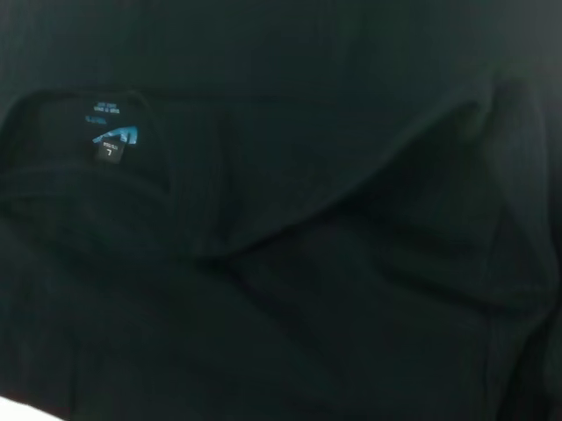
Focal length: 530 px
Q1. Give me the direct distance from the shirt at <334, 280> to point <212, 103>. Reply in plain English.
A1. Taking depth into account, the shirt at <334, 280> and point <212, 103> are 13.5 cm apart.

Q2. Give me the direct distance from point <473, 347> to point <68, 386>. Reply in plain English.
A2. Taking depth into account, point <473, 347> and point <68, 386> are 20.1 cm apart.

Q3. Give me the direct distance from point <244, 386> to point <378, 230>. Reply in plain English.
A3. Taking depth into account, point <244, 386> and point <378, 230> are 9.3 cm apart.

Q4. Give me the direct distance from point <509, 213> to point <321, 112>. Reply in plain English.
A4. Taking depth into account, point <509, 213> and point <321, 112> are 10.7 cm apart.

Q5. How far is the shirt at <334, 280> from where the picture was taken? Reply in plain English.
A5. The estimated depth of the shirt at <334, 280> from the camera is 24.1 cm.

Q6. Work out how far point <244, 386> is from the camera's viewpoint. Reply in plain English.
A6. The distance between the camera and point <244, 386> comes out to 23.9 cm.

